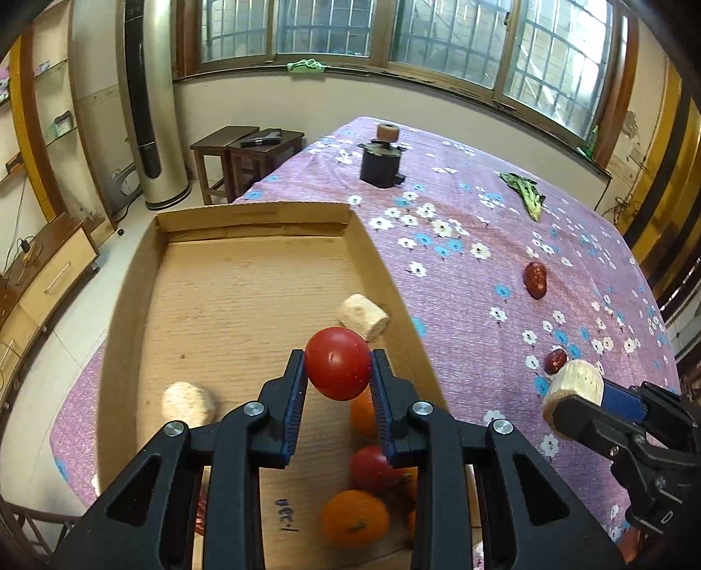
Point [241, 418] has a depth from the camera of 7.3cm.
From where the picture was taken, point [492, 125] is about 97.9cm away.
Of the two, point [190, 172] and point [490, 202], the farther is point [190, 172].
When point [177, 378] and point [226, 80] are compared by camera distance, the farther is point [226, 80].
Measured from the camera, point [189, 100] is 131.2cm away.
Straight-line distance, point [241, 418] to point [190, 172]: 225.1cm.
